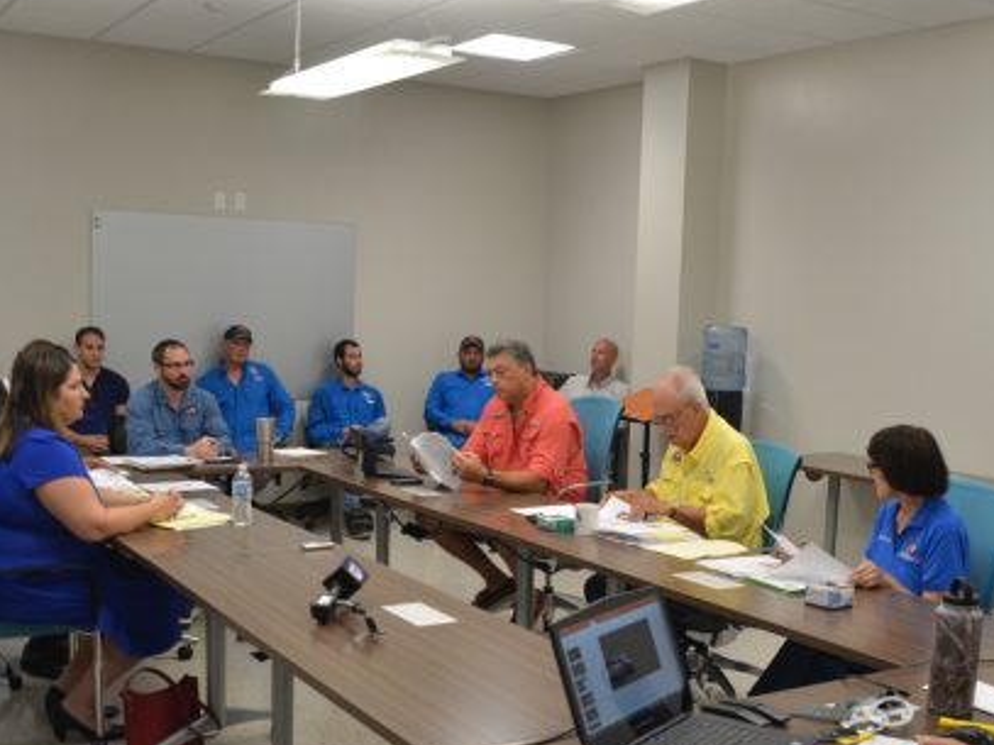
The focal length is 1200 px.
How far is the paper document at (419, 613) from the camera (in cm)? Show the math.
Endpoints: (381, 606), (456, 623)
Real span ≈ 18.6 cm
Apparent span = √((456 - 381)² + (623 - 606)²) = 77 px
Depth = focal length × real span / apparent span = 1200 × 18.6 / 77 = 289.9 cm
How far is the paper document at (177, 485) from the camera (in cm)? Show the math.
Endpoints: (139, 485), (214, 485)
Real span ≈ 29.7 cm
Apparent span = 214 - 139 = 75 px
Depth = focal length × real span / apparent span = 1200 × 29.7 / 75 = 475.2 cm
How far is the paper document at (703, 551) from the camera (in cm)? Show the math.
Endpoints: (656, 552), (742, 545)
Real span ≈ 26.5 cm
Apparent span = √((742 - 656)² + (552 - 545)²) = 86 px
Depth = focal length × real span / apparent span = 1200 × 26.5 / 86 = 369.8 cm
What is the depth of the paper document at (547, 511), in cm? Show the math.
Endpoints: (511, 509), (575, 510)
Real span ≈ 22.9 cm
Apparent span = √((575 - 511)² + (510 - 509)²) = 64 px
Depth = focal length × real span / apparent span = 1200 × 22.9 / 64 = 429.4 cm
